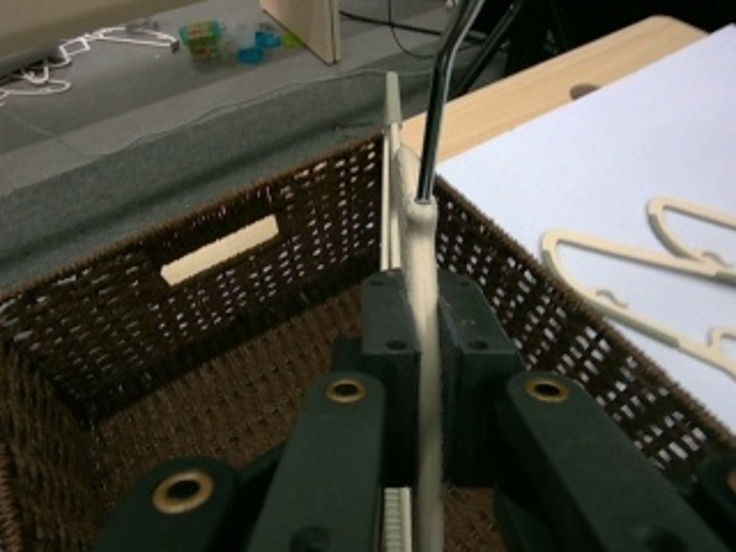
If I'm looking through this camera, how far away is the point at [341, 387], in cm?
The depth is 7.5 cm.

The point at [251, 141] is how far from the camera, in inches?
The point at [251, 141] sits about 60.1 in away.

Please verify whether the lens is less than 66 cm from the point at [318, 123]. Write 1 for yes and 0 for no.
0

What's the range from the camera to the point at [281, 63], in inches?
Maybe 70.9 in.

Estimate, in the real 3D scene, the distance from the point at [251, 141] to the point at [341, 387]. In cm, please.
roughly 155.3 cm

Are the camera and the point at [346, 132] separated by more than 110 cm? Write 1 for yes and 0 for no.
1

